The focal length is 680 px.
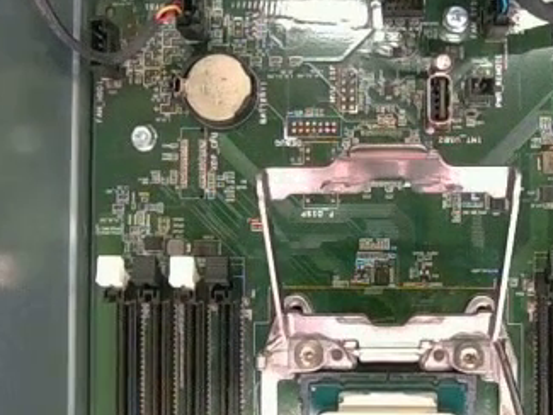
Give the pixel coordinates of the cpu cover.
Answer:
(388,165)

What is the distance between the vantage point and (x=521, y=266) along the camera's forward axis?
19.2cm

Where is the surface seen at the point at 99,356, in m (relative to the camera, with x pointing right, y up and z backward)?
(-0.052, -0.045, -0.209)

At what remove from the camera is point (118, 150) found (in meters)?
0.213

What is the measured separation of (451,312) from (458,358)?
1.4 cm

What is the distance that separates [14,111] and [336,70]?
0.089 m

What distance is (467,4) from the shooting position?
20.0 centimetres

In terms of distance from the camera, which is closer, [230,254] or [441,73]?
[441,73]

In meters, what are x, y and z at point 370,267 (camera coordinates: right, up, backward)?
(0.028, -0.018, -0.199)

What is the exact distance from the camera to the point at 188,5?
0.197 meters

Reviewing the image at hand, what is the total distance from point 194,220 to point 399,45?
0.266ft

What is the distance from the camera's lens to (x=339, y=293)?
0.657ft

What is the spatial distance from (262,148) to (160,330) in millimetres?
62

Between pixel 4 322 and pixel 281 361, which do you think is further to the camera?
pixel 281 361

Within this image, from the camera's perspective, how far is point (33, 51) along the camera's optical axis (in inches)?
7.37

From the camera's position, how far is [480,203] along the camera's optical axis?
0.640 ft

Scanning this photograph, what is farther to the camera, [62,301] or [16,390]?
[62,301]

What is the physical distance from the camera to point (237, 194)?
20.7 cm
